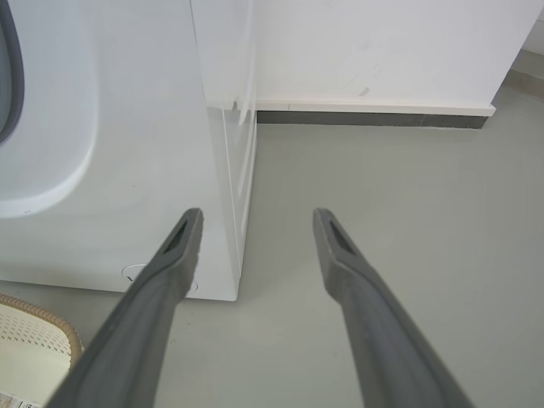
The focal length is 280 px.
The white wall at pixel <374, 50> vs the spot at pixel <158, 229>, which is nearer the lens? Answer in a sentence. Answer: For the white wall at pixel <374, 50> versus the spot at pixel <158, 229>, closer to the camera is the spot at pixel <158, 229>.
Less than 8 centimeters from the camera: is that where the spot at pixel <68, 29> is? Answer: no
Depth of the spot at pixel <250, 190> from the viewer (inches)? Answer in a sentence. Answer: The z-distance from the camera to the spot at pixel <250, 190> is 25.6 inches.
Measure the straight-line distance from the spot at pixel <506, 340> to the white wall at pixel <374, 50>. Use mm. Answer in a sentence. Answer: Measured in 3D, the distance from the spot at pixel <506, 340> to the white wall at pixel <374, 50> is 685 millimeters.
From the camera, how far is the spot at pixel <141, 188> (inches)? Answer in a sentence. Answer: The z-distance from the camera to the spot at pixel <141, 188> is 10.4 inches.
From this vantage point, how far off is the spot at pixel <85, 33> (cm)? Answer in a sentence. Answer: The spot at pixel <85, 33> appears at a camera distance of 16.4 centimeters.
